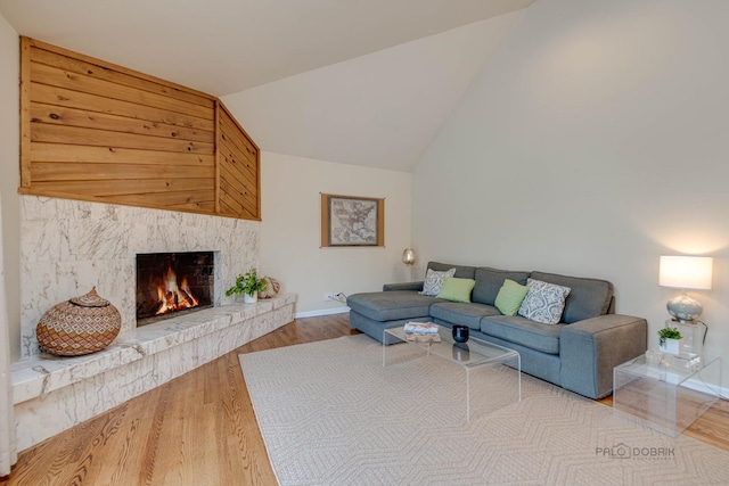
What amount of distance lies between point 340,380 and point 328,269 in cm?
256

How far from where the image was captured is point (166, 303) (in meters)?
3.53

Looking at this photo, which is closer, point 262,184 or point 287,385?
point 287,385

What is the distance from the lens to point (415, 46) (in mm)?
3721

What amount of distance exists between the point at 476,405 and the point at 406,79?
3685 mm

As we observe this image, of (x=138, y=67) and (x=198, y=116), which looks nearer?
(x=138, y=67)

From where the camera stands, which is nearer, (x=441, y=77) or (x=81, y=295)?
(x=81, y=295)

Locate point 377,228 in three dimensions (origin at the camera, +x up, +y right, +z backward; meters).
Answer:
(0.25, 0.22, -5.62)

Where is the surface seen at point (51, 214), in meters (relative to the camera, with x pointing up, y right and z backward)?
(0.20, -2.20, -2.34)

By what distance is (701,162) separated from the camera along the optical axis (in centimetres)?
259

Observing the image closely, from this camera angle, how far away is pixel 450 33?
3.69 meters

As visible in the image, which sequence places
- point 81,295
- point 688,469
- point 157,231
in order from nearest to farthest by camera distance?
point 688,469, point 81,295, point 157,231

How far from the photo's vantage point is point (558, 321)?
308 cm

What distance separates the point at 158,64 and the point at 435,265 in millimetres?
3951

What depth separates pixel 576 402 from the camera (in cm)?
243

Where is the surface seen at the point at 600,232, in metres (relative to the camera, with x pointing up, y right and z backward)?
(0.10, 2.29, -3.22)

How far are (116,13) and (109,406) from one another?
106 inches

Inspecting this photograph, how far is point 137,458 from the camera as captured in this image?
1812 millimetres

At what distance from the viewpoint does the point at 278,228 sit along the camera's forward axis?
484 centimetres

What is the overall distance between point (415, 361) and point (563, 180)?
247 centimetres

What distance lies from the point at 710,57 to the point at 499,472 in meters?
3.34

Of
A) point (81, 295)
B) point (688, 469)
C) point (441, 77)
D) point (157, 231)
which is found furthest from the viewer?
point (441, 77)

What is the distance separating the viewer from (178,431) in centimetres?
206
